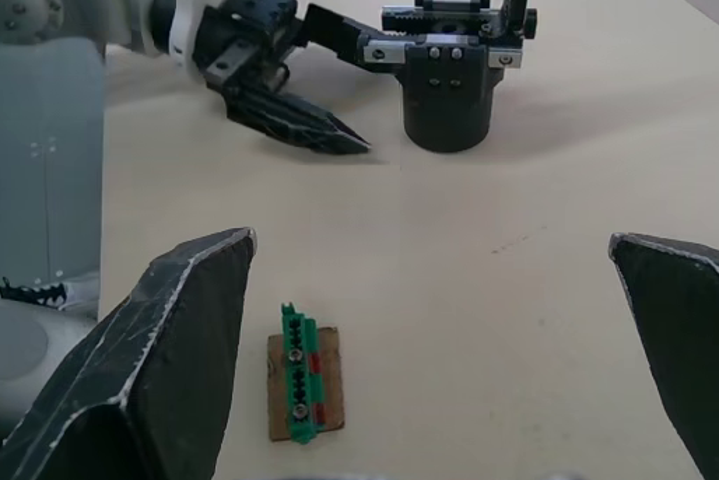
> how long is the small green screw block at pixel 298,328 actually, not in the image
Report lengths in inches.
about 2in
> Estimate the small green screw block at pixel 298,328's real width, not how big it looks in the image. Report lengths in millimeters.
about 12mm
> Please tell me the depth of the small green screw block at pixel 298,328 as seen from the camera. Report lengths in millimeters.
about 203mm
